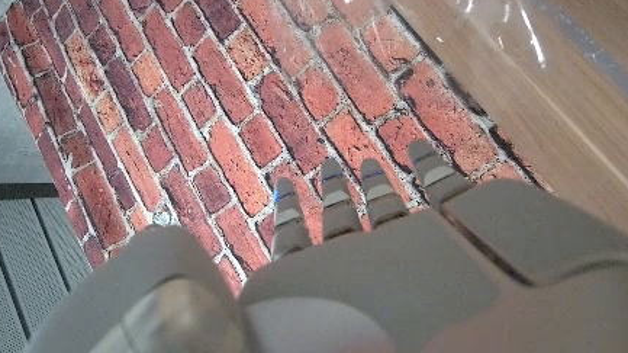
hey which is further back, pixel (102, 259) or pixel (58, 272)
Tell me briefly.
Of the two, pixel (102, 259) and pixel (58, 272), the farther is pixel (58, 272).
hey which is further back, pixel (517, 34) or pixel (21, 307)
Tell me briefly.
Of the two, pixel (517, 34) and pixel (21, 307), the farther is pixel (21, 307).
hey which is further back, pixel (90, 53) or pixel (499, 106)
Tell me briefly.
Of the two, pixel (90, 53) and pixel (499, 106), the farther is pixel (90, 53).
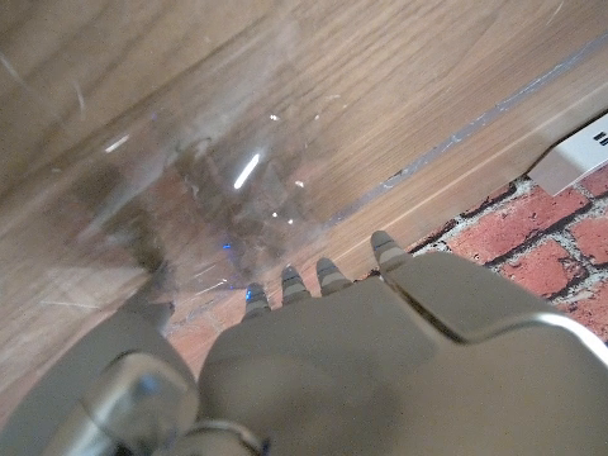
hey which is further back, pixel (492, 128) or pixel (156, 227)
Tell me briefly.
Of the two, pixel (492, 128) and pixel (156, 227), the farther is pixel (492, 128).
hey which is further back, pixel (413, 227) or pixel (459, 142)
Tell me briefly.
Of the two, pixel (413, 227) and pixel (459, 142), the farther is pixel (413, 227).
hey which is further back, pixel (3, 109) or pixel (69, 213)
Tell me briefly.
Of the two, pixel (3, 109) and pixel (69, 213), the farther is pixel (69, 213).
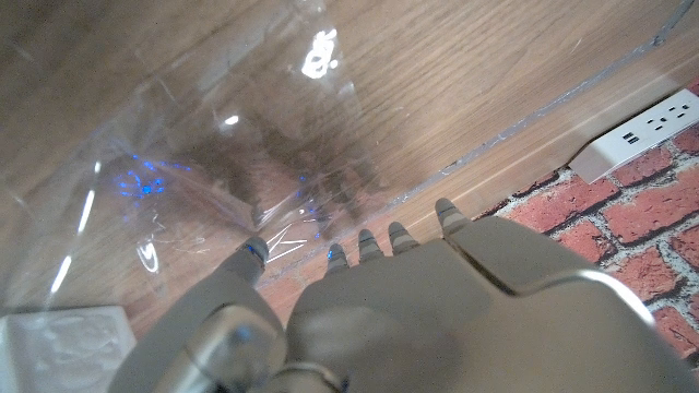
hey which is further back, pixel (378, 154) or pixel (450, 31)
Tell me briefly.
Of the two, pixel (378, 154) and pixel (450, 31), the farther is pixel (378, 154).
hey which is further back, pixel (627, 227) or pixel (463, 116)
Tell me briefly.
Of the two, pixel (627, 227) and pixel (463, 116), the farther is pixel (627, 227).
